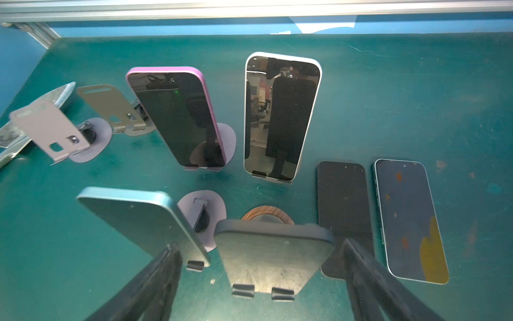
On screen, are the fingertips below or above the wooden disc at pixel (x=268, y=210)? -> below
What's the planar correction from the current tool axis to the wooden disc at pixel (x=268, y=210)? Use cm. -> 2 centimeters right, 11 centimeters down
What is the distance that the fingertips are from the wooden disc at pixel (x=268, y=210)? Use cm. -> ~17 centimeters
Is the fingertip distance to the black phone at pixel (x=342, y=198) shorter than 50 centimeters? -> yep
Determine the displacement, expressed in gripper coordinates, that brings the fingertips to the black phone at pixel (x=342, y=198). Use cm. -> 13 centimeters right, 9 centimeters down, 14 centimeters forward
